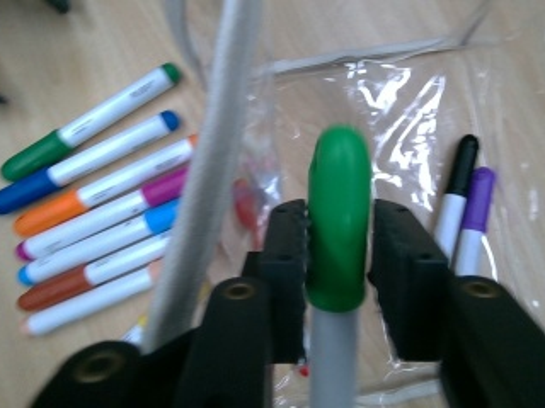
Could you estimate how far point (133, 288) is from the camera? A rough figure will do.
25 centimeters
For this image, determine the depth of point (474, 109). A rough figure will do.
26 centimeters
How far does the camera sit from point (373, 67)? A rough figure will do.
27 centimeters
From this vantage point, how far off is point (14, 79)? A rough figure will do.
28 centimeters
